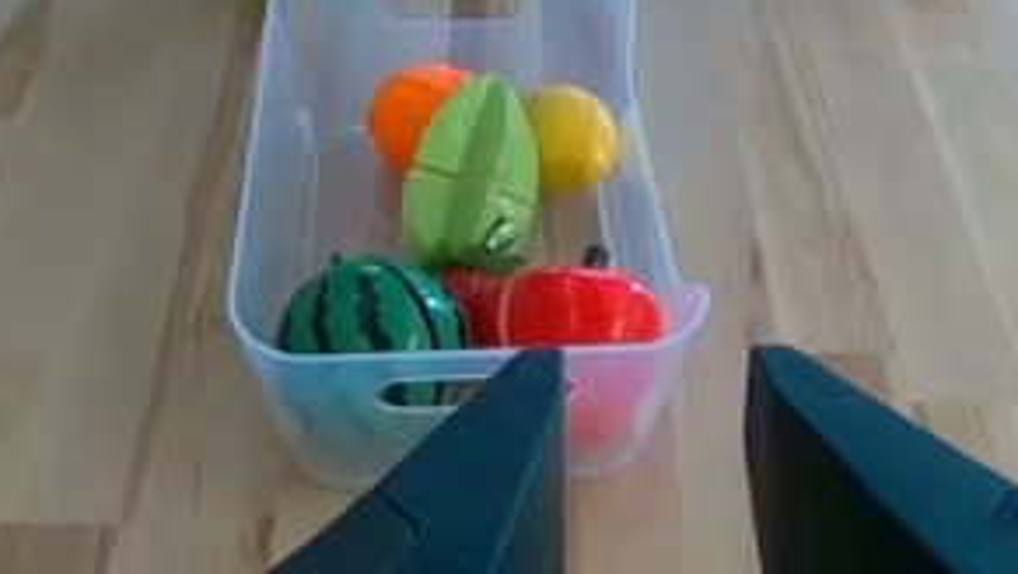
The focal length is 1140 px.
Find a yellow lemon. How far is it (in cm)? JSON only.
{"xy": [578, 138], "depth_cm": 41.4}
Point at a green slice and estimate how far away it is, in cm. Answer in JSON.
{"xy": [467, 183], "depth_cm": 38.3}
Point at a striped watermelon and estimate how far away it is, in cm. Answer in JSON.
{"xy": [376, 306], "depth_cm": 34.6}
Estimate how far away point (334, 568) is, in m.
0.064
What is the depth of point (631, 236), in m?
0.448
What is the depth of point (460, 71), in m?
0.479
